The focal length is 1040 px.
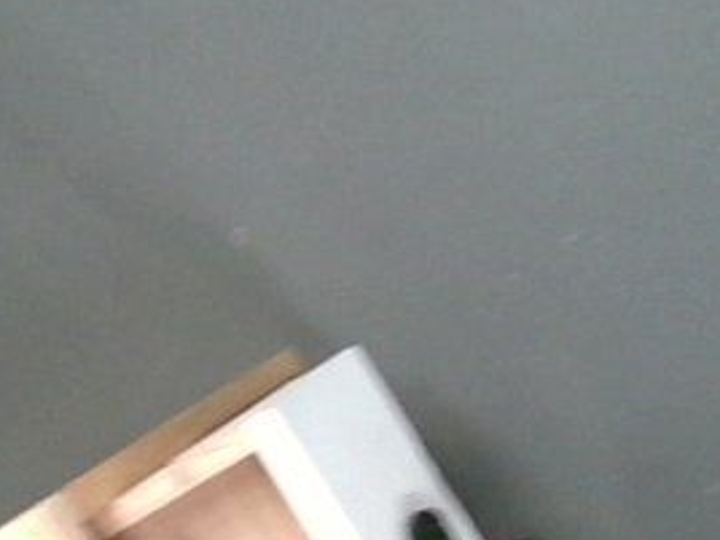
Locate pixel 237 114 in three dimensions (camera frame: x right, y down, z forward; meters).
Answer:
(-0.055, -0.068, 0.475)

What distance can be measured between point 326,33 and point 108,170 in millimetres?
124

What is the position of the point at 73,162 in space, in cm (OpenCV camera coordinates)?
(-13.8, -5.1, 50.3)

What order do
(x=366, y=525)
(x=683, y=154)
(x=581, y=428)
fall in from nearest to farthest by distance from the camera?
(x=366, y=525) < (x=683, y=154) < (x=581, y=428)

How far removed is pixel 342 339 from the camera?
1.563 feet

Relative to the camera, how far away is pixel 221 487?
1.160 feet

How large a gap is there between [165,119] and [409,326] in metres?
0.147

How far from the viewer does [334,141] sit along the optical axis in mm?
464

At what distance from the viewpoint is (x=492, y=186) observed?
0.447m

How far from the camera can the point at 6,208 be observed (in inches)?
20.42

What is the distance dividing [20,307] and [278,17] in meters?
0.197

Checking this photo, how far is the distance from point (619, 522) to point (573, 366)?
0.237ft

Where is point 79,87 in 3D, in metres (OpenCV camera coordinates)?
(-0.132, -0.085, 0.496)

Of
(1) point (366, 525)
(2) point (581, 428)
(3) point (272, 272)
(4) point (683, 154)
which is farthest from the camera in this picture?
(3) point (272, 272)

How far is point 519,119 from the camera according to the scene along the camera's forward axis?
1.442 feet

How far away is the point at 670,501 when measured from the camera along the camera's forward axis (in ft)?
1.456

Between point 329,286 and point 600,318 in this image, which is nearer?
point 600,318

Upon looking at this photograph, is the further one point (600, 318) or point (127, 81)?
point (127, 81)

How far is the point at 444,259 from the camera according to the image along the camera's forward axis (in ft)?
1.501

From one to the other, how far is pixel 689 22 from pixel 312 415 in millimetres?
224

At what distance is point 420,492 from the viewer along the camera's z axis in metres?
0.333

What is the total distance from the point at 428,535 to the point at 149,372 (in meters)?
0.239

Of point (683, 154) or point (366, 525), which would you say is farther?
point (683, 154)
